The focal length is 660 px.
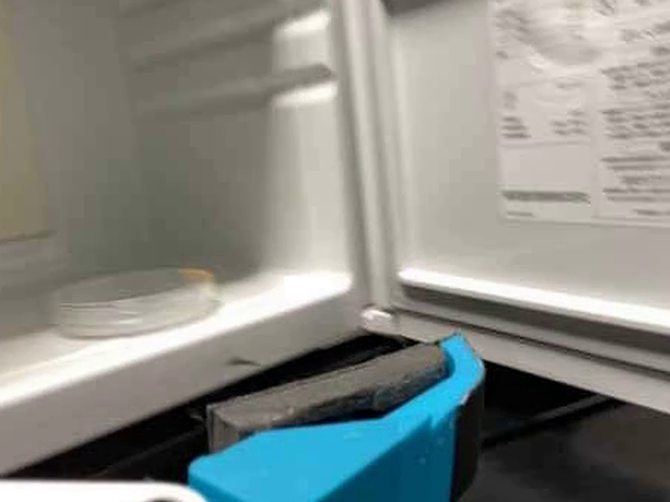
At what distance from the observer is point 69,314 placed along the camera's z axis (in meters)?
0.381

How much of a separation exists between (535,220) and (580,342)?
62 millimetres

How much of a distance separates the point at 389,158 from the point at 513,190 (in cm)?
9.5

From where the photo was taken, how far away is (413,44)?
36.7 centimetres

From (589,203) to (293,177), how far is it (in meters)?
0.227

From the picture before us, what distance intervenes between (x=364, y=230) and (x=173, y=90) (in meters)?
0.227

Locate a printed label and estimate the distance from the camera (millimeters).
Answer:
(644, 86), 256 millimeters

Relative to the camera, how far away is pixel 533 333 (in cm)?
32.9

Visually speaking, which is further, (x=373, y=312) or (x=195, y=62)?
(x=195, y=62)

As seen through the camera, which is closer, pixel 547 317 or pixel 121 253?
pixel 547 317

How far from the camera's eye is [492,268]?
13.74 inches

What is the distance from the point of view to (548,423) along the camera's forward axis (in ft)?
1.198

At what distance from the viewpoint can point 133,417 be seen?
34.3 cm

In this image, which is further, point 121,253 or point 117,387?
point 121,253

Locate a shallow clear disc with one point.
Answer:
(136,302)

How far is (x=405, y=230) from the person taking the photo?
40.5 cm

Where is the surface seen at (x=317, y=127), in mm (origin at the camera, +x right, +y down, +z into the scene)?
(-11, -81, 436)

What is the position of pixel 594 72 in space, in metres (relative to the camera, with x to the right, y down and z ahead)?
(0.108, -0.074, 0.274)

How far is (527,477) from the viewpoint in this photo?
31.5 centimetres
